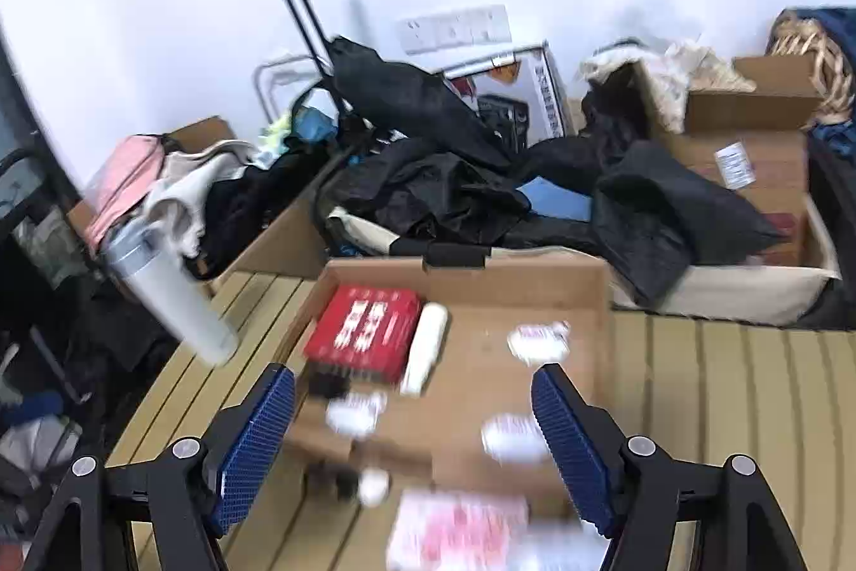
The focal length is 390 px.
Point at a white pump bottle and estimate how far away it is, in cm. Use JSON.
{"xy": [424, 355], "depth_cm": 38.2}
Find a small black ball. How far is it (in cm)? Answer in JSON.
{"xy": [326, 385], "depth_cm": 39.4}
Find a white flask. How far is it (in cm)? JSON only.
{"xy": [170, 297], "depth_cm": 40.6}
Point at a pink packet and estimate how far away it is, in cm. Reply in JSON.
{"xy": [459, 533], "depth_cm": 25.0}
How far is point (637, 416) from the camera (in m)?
0.290
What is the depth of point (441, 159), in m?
0.538
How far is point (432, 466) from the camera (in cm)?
25.3
